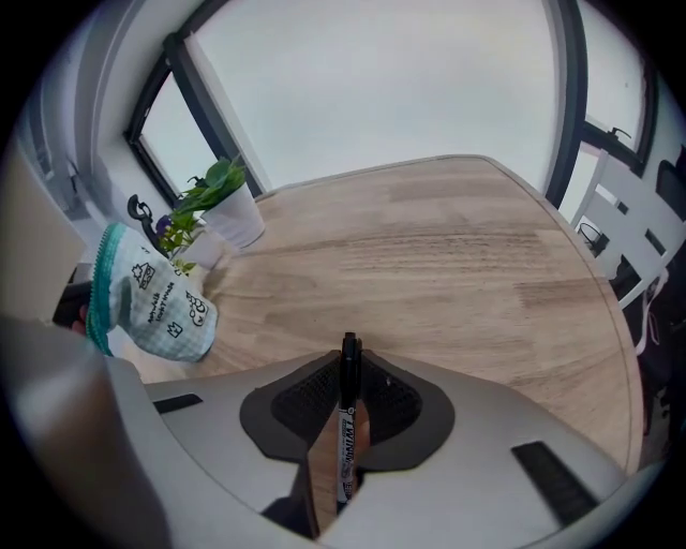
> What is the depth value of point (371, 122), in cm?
Somewhere near 54.2 cm.
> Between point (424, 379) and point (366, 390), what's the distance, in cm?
Roughly 4.6 cm in a straight line.
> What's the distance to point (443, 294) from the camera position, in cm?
Roughly 12.6 cm.
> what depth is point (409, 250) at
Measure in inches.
Looks like 6.5 in.
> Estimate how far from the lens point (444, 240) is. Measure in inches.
Maybe 6.3 in.
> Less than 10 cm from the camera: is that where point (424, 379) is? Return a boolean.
true
